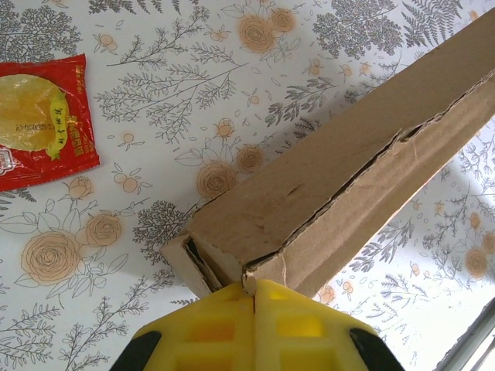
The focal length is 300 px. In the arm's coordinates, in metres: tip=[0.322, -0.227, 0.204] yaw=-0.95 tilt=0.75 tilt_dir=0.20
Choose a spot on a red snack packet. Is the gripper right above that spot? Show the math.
Red snack packet: pixel (39, 123)
Spot straight below the gripper: (181, 269)
Error right in the image ≈ -0.116 m
Error up in the image ≈ 0.113 m
Image right, in the arm's axes = (cos(yaw), sin(yaw)) = (cos(-0.95), sin(-0.95)) = (0.582, -0.813)
Image up, in the arm's axes = (-sin(yaw), cos(yaw)) = (0.813, 0.582)
Move = error right × image right + error up × image up = -0.116 × (0.582, -0.813) + 0.113 × (0.813, 0.582) = (0.024, 0.160) m
Goal = tip + move = (0.322, -0.227) + (0.024, 0.160) = (0.346, -0.067) m
Length of the move = √(0.024² + 0.160²) = 0.162 m
Lined up (within 0.02 m)? 0.162 ≥ 0.02, so no
